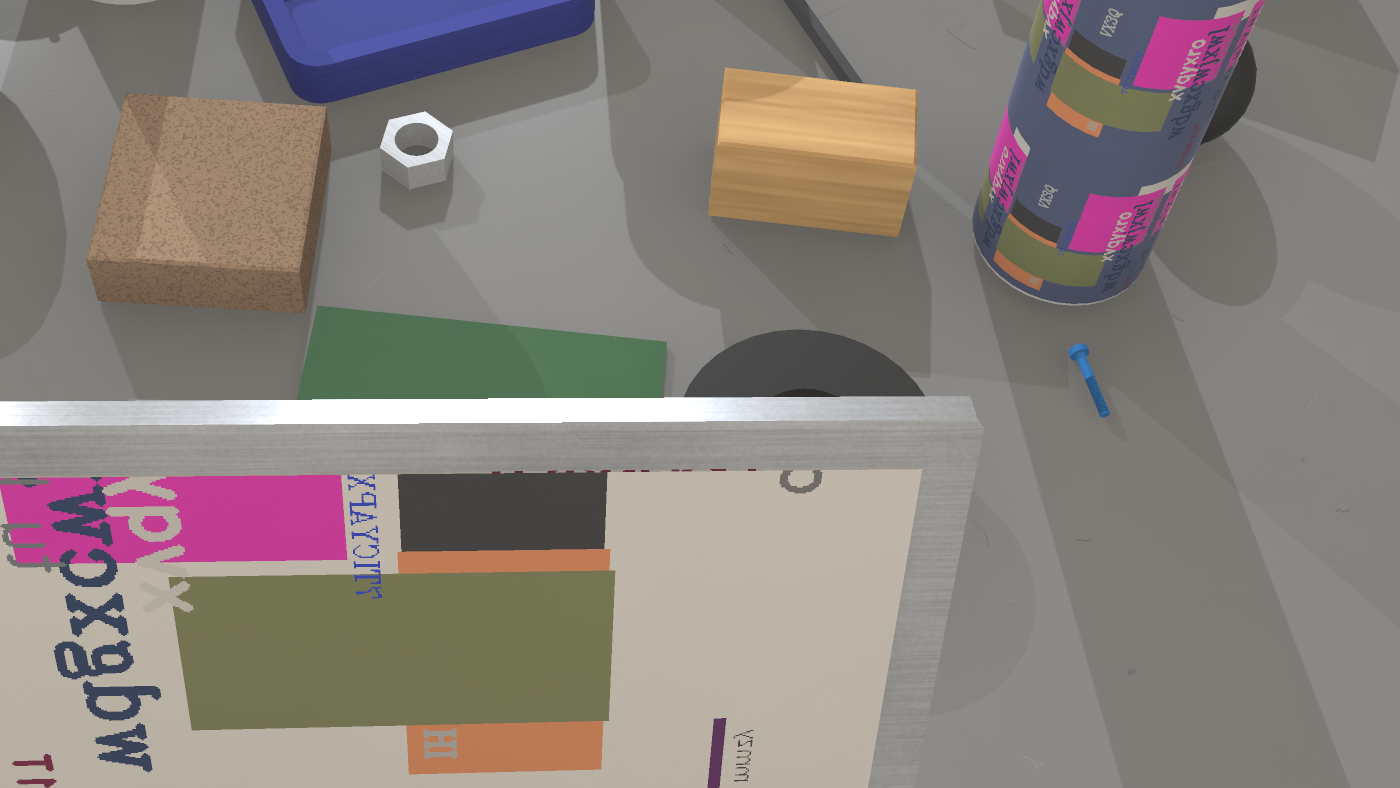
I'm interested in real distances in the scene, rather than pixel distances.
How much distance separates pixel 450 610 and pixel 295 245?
0.759ft

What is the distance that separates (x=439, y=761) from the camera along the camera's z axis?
1.117ft

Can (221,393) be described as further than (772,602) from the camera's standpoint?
Yes

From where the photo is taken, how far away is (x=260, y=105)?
0.55m

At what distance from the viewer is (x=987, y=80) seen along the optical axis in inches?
23.98

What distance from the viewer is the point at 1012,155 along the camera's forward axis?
1.732 feet

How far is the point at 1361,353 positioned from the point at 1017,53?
14.5cm

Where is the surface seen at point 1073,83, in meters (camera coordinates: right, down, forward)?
(0.096, -0.079, 0.490)

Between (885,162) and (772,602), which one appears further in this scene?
(885,162)

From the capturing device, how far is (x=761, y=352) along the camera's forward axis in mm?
520

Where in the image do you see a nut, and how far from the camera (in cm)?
(417, 135), 57.1 cm

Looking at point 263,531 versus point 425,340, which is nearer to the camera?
point 263,531

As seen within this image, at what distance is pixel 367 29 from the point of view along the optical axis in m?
0.59

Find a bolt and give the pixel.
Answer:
(1089, 377)

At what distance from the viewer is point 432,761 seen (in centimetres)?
34.0

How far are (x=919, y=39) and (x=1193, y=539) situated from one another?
19.2cm

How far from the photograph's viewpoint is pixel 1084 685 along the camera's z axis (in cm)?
49.4

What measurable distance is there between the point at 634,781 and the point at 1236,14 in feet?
0.80

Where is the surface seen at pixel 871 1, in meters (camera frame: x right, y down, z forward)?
(0.056, -0.128, 0.624)
